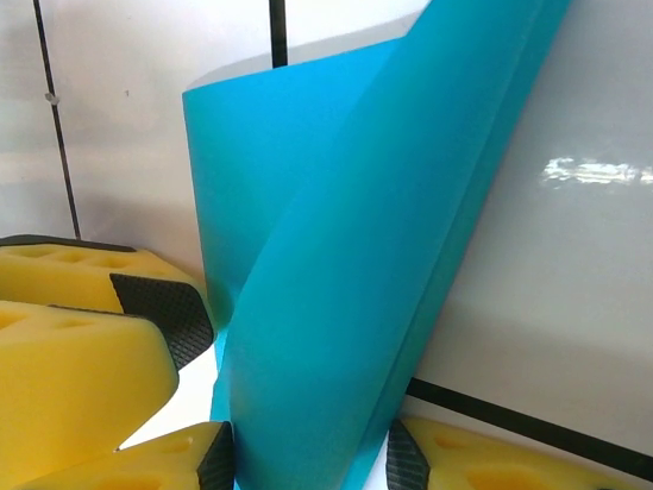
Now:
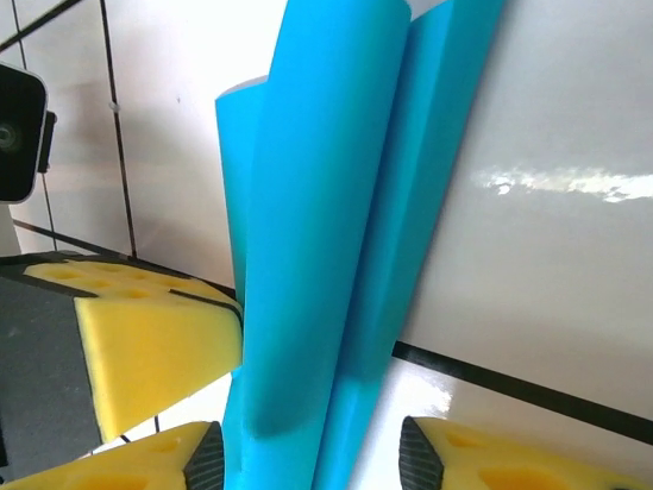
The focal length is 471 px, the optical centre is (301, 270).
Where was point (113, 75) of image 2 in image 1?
[49, 61]
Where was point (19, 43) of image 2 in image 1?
out of view
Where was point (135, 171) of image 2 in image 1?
[78, 168]
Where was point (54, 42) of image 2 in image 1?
out of view
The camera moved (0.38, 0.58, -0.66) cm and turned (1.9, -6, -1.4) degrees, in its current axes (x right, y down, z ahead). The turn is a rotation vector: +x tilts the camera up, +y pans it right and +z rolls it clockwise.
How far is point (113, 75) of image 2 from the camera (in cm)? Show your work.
Match in image 1: (49, 61)
Lens distortion: small
With the camera's turn undone = (49, 61) rotated by (-1.9, 6, 1.4) degrees = (117, 84)
Parallax in y = 84 − 75 = 9 px, too small to triangulate
Estimated depth ≈ 16.7 cm
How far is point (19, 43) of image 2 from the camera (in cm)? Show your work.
Match in image 1: out of view, so can't triangulate
Estimated depth ≈ 23.2 cm
